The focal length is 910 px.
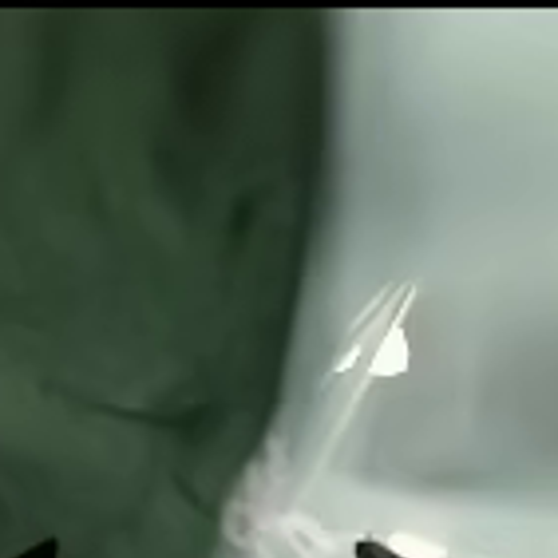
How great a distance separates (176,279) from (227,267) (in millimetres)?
14

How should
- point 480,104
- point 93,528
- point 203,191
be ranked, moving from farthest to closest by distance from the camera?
point 93,528 > point 203,191 > point 480,104

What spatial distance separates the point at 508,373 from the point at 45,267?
0.099 meters

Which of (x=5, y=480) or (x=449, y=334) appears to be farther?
(x=5, y=480)

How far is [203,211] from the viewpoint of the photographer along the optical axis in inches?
6.29

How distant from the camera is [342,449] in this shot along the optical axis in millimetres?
172

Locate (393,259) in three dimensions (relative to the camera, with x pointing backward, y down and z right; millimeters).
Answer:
(-144, -3, 18)

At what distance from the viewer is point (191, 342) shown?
18.0 cm

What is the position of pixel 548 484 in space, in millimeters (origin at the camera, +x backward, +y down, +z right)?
(-149, 34, 44)

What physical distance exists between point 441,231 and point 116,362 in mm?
88

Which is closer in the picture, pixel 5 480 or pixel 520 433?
pixel 520 433

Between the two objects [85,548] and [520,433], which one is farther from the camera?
[85,548]

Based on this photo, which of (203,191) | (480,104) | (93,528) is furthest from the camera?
(93,528)

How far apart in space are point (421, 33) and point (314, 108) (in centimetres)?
2.0

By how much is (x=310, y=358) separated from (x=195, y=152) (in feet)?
0.137

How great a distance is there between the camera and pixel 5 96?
17.0 centimetres

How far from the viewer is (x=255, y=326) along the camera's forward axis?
0.168m

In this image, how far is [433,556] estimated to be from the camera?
0.173m

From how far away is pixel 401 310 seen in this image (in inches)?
5.82

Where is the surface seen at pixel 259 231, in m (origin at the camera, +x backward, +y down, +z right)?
(-0.155, -0.008, -0.003)

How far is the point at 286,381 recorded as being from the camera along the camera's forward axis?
171 millimetres

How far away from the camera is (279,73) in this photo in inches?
5.42

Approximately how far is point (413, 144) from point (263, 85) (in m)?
0.025
